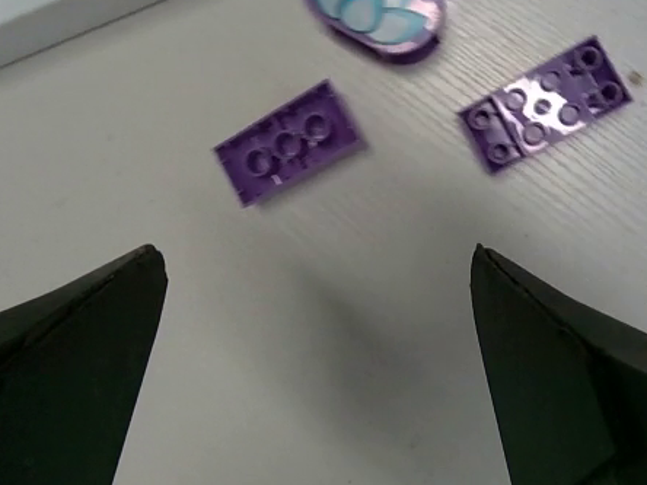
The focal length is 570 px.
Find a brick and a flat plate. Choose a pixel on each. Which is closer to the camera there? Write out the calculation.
Brick: at (292, 143), depth ≈ 26.2 cm
Flat plate: at (548, 104), depth ≈ 23.3 cm
Compare the depths: 23.3 < 26.2
Closer: flat plate
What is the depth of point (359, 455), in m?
0.285
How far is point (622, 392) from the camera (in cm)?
7.1
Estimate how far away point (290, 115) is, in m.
0.261
